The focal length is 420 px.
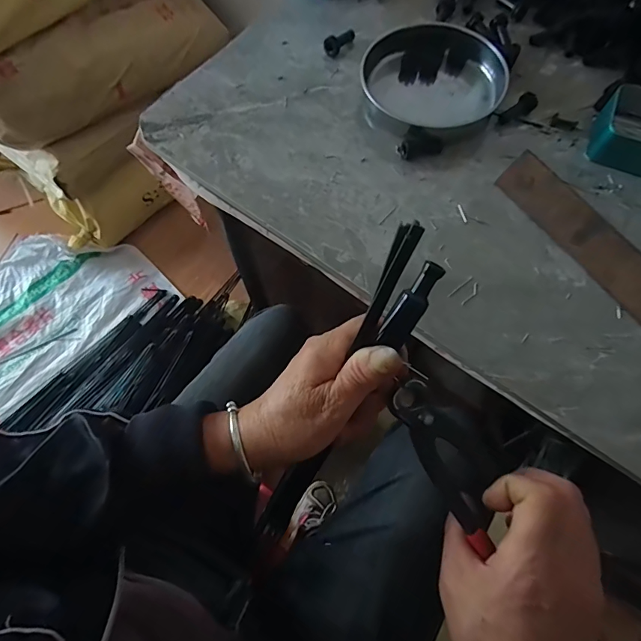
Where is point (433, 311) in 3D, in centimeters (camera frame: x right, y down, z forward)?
(9.5, -0.8, 34.9)

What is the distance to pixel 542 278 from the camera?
0.362 meters

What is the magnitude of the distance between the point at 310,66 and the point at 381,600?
54.6 centimetres

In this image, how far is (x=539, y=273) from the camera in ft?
1.191

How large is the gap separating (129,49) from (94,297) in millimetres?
653

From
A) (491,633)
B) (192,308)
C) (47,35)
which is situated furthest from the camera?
(192,308)

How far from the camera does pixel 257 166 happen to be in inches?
15.93

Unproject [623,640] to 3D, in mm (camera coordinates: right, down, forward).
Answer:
(724, 765, 997)

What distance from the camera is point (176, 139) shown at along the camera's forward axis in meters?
0.417

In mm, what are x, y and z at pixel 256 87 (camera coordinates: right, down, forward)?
(-67, -246, 439)

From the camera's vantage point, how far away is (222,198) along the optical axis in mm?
396

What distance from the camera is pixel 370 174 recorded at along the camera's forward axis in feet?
1.323

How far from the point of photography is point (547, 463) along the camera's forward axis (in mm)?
1003

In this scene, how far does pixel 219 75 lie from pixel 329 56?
0.122 metres

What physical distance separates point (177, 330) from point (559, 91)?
84.2 cm

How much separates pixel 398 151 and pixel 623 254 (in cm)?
21.6

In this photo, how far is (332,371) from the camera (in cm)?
25.6

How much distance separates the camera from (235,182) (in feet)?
1.306

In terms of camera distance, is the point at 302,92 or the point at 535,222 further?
the point at 302,92

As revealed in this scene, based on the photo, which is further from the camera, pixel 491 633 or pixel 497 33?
pixel 497 33

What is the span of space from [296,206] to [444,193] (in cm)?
14.0

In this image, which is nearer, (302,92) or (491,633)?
(491,633)

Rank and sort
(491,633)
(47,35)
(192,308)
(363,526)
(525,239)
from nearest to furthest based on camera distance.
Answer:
(491,633), (525,239), (363,526), (47,35), (192,308)
